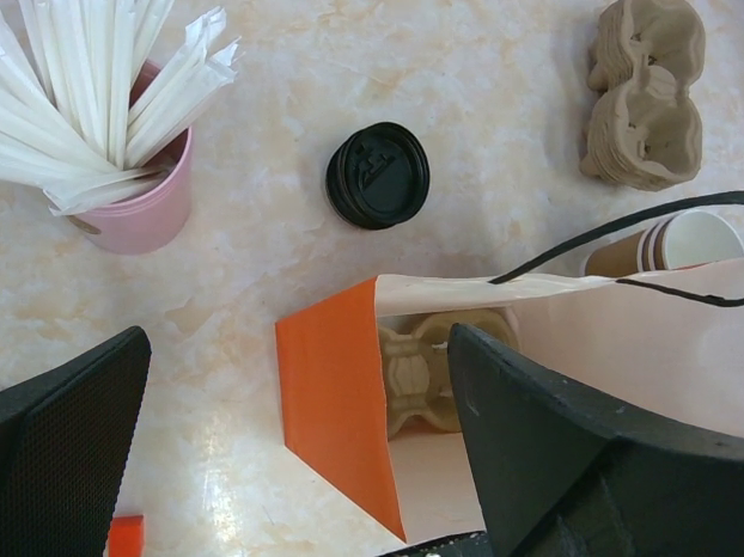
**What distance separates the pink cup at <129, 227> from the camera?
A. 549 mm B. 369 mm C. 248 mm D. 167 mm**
B

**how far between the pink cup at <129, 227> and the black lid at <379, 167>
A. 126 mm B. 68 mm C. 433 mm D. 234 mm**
D

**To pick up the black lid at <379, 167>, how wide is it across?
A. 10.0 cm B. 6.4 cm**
A

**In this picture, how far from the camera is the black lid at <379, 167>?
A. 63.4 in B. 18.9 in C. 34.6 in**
B

